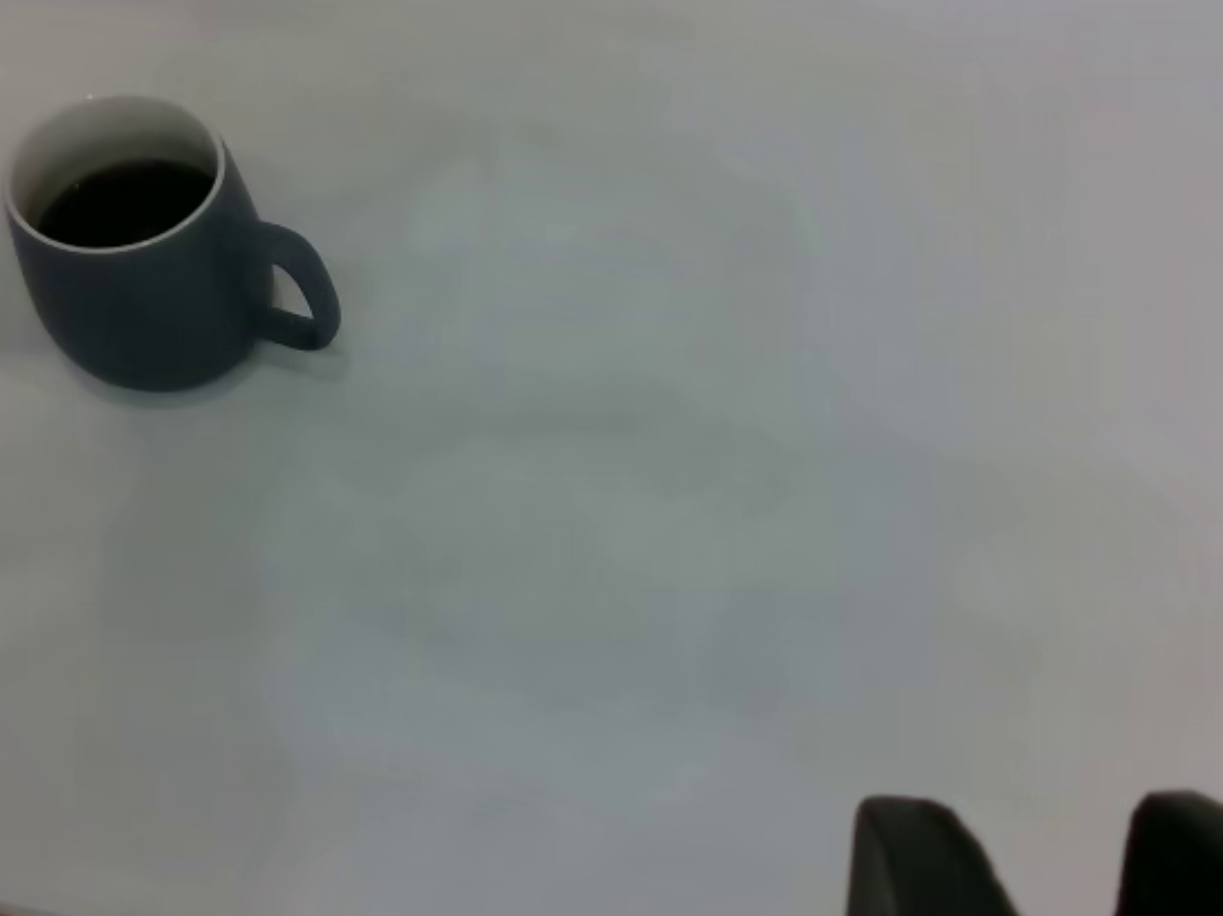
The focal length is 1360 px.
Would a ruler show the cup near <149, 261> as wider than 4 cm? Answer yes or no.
Yes
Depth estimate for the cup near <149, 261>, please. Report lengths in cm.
51.5
